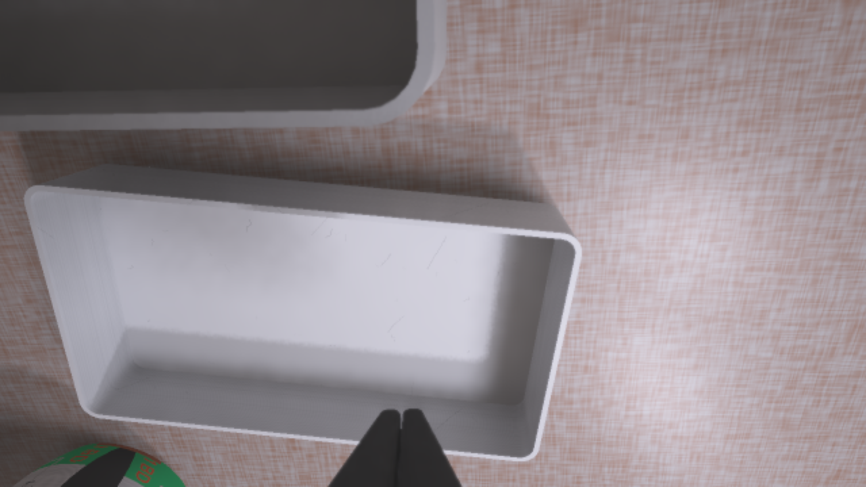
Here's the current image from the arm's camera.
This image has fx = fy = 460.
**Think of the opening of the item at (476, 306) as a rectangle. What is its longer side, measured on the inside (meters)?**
0.207

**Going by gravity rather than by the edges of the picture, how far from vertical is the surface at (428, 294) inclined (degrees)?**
90

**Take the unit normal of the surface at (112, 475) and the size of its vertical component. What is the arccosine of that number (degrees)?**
79

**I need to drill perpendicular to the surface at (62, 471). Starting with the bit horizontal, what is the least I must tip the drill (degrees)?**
9

